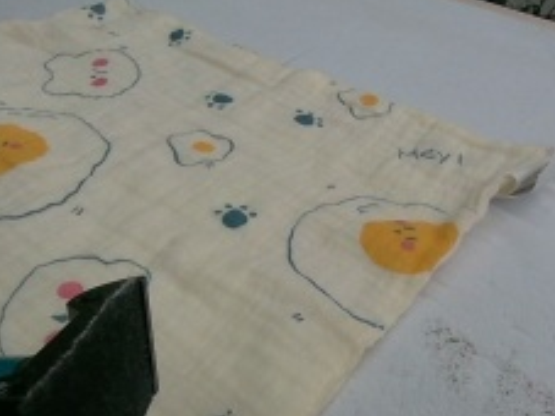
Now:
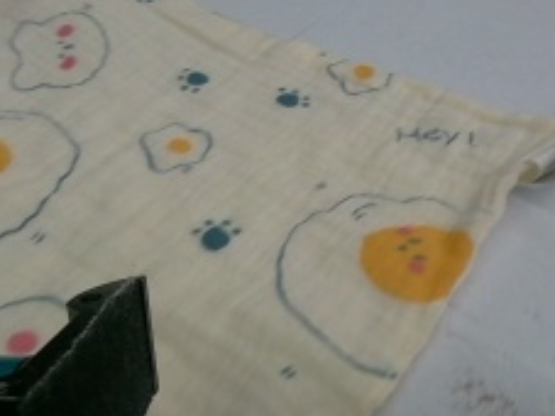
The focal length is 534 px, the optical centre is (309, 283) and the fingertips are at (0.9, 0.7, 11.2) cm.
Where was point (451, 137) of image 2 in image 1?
[444, 157]
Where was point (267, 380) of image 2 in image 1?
[281, 322]
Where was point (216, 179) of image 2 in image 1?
[236, 174]
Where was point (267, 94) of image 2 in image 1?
[286, 114]
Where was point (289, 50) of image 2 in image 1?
[304, 78]
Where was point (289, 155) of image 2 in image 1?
[304, 162]
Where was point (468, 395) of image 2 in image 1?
[437, 337]
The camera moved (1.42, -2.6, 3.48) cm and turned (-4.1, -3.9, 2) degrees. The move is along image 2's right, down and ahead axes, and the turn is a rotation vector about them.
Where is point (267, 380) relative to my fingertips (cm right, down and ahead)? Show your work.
Match in image 1: (281, 322)
Lens distortion: small
With the camera's turn undone = (281, 322) rotated by (4.1, 3.9, -2) degrees = (318, 284)
Shift in y = 284 - 380 = -96 px
Pixels from centre = 284 - 283 = 1 px
Depth = (focal length * move down - pixels from centre * move ahead) / shift = (534 * (-2.6) - 1 * 3.48) / (-96) = (-1388.4 - 3.48) / (-96) = -1391.88 / (-96) = 14.5 cm
Right of the camera = (x - centre x) * depth / focal length = (267 - 309) * 14.5 / 534 = -1.1 cm
Down from the camera = (y - centre y) * depth / focal length = (380 - 283) * 14.5 / 534 = 2.6 cm
Offset = (right, down, depth) - fingertips = (-1.1, 2.6, 14.5) - (0.9, 0.7, 11.2) = (-2.0, 1.9, 3.3) cm
Is that point where the fingertips would close? no
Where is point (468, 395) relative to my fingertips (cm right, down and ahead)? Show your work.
Match in image 1: (437, 337)
Lens distortion: small
With the camera's turn undone = (437, 337) rotated by (4.1, 3.9, -2) degrees = (477, 294)
Shift in y = 294 - 395 = -101 px
Pixels from centre = 294 - 283 = 11 px
Depth = (focal length * move down - pixels from centre * move ahead) / shift = (534 * (-2.6) - 11 * 3.48) / (-101) = (-1388.4 - 38.28) / (-101) = -1426.68 / (-101) = 14.1 cm
Right of the camera = (x - centre x) * depth / focal length = (468 - 309) * 14.1 / 534 = 4.2 cm
Down from the camera = (y - centre y) * depth / focal length = (395 - 283) * 14.1 / 534 = 3.0 cm
Offset = (right, down, depth) - fingertips = (4.2, 3.0, 14.1) - (0.9, 0.7, 11.2) = (3.3, 2.3, 2.9) cm
Is that point where the fingertips would close? no
